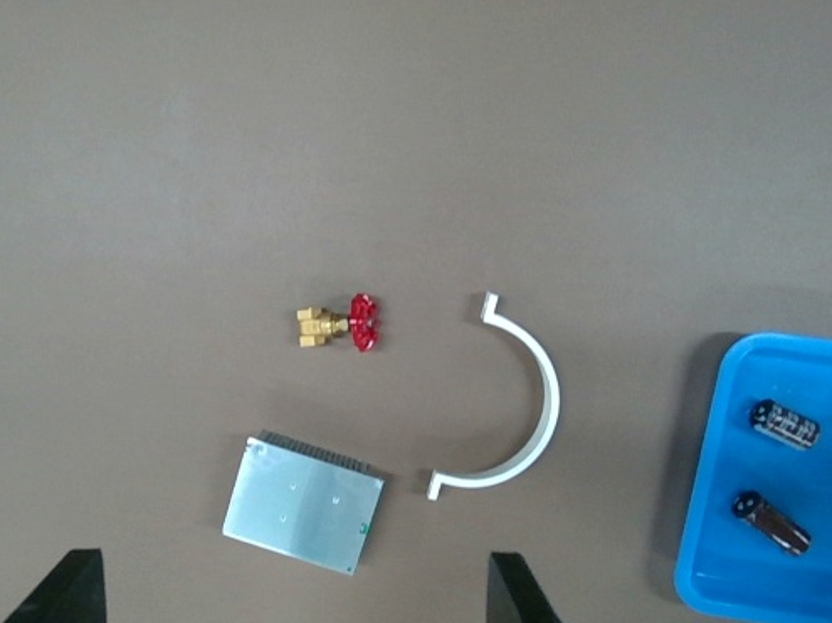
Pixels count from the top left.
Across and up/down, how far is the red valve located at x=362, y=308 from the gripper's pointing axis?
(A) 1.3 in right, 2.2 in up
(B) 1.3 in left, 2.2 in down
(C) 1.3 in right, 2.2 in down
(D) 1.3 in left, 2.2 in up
(A)
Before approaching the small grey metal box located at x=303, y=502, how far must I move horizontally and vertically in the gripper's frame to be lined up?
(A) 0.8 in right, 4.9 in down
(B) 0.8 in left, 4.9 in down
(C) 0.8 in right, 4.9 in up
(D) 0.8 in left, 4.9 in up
(B)
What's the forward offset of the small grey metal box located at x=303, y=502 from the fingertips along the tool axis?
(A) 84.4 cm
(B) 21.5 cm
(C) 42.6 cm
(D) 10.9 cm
(C)
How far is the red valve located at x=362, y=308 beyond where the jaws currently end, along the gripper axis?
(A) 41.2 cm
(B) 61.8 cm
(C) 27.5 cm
(A)
